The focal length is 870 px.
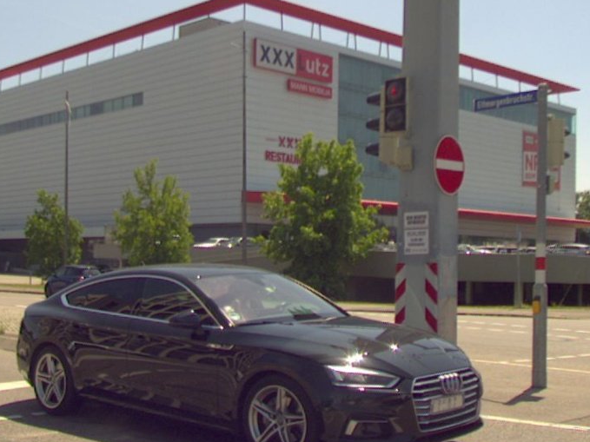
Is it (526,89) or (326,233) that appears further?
(326,233)

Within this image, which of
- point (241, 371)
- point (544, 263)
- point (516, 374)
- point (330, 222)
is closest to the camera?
point (241, 371)

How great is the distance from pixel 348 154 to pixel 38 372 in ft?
111

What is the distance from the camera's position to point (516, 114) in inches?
433

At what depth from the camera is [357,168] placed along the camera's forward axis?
40.5 m

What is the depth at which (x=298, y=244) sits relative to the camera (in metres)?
39.7

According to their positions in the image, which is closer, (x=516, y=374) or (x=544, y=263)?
(x=544, y=263)

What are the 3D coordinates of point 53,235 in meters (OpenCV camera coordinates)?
(-17.09, 1.01, 59.67)

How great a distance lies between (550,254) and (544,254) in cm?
7

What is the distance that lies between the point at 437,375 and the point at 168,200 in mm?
45327

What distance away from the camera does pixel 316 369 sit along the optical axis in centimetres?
595

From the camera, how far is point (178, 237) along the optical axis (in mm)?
52293

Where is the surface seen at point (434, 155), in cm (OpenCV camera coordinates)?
(133, -61, 865)

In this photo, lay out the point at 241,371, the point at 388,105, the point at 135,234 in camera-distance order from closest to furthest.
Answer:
the point at 241,371 < the point at 388,105 < the point at 135,234

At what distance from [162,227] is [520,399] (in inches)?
1608

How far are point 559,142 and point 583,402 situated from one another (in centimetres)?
303

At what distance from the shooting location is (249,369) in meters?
6.30

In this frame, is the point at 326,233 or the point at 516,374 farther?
the point at 326,233

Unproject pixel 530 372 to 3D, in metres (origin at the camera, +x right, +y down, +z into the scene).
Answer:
(3.18, 2.03, 12.21)

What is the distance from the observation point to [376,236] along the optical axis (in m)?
42.6

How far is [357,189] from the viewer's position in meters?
40.3

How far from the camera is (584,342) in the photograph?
18.9m

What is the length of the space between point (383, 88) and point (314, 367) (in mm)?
4242
